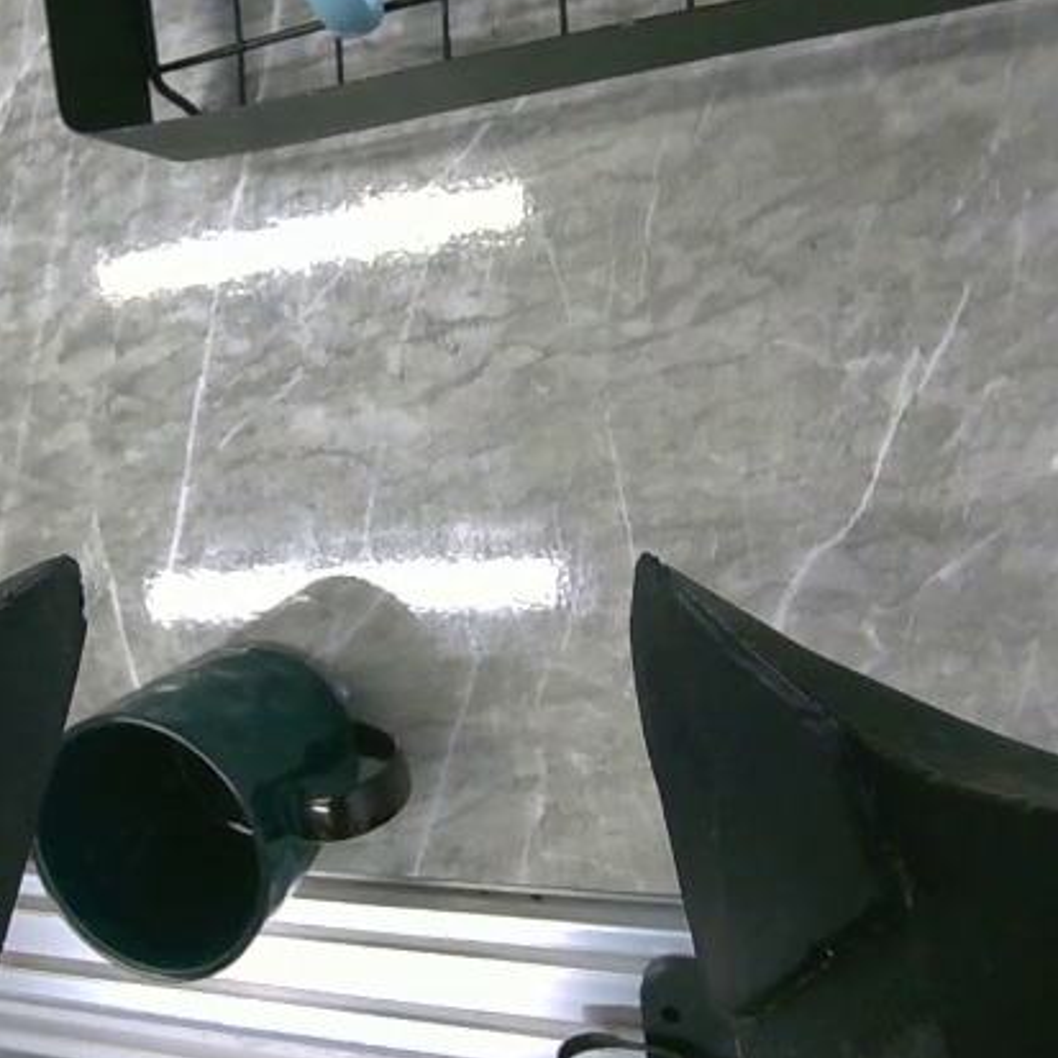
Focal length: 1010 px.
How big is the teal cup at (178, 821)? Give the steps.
Real size ≈ 11.6 cm
Endpoints: (67, 922), (329, 685)
Size in pixels = sqrt((329 - 67)^2 + (922 - 685)^2) = 353 px
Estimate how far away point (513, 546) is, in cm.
34.4
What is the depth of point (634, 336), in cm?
32.0
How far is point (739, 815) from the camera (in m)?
0.10
